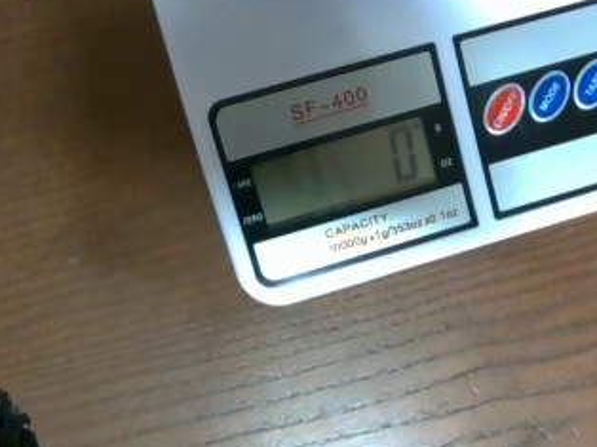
length estimate for the display at (367, 166) - 52 mm
the display at (367, 166) width (real) - 19 mm
measured depth of the display at (367, 166) - 181 mm
